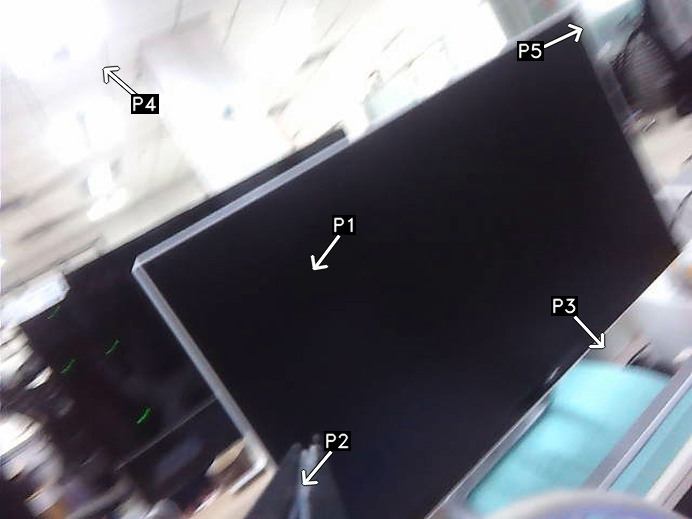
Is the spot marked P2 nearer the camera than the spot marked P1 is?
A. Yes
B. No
A
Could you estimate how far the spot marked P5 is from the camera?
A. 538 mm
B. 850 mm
A
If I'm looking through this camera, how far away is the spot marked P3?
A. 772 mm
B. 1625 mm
A
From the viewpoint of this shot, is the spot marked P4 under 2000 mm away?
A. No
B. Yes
A
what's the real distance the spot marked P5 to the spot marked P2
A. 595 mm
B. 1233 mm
A
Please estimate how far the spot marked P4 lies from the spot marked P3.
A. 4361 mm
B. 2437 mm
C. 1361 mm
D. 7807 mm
A
